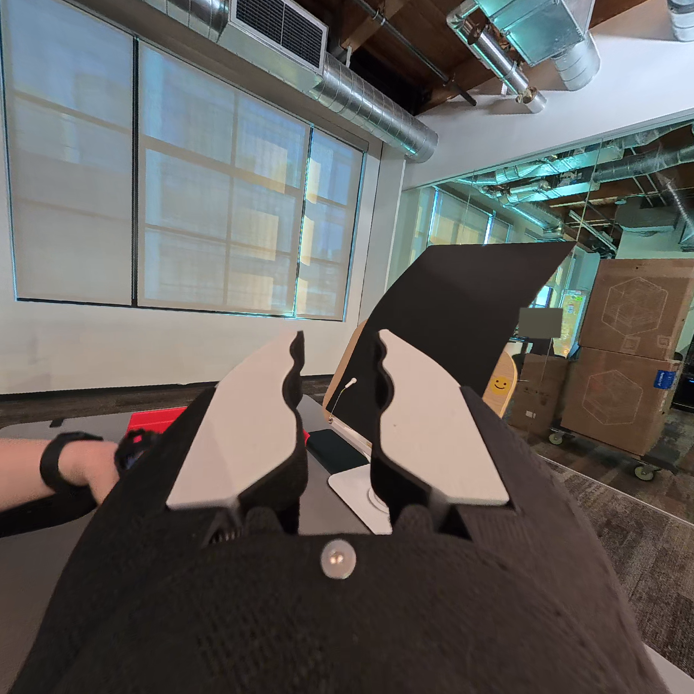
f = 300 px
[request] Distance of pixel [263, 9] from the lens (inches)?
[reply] Approximately 75.8 in.
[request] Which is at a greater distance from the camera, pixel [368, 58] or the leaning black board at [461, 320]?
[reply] The more distant is pixel [368, 58].
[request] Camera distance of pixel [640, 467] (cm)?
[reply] Estimated at 234.2 cm.
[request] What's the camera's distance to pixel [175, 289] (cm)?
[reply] Somewhere near 277.6 cm.
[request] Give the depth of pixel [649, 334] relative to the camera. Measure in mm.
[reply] I'd estimate 2243 mm.
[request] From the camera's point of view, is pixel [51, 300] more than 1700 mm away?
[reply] yes
